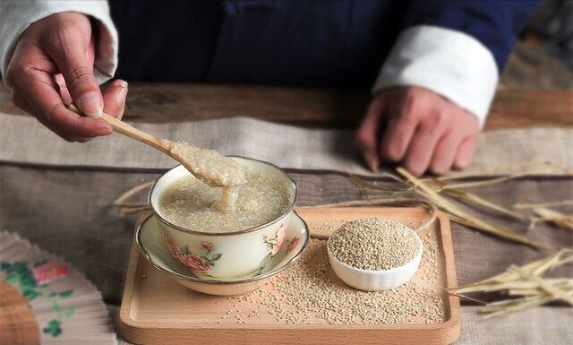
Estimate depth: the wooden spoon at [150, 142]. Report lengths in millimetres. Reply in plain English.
The depth of the wooden spoon at [150, 142] is 916 millimeters.
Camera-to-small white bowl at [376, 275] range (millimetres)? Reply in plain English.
The image puts the small white bowl at [376, 275] at a depth of 961 millimeters.
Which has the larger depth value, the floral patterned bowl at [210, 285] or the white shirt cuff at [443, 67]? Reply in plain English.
Seen from the camera, of the floral patterned bowl at [210, 285] and the white shirt cuff at [443, 67] the further one is the white shirt cuff.
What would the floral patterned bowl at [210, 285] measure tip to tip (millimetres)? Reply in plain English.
The estimated length of the floral patterned bowl at [210, 285] is 122 millimeters.
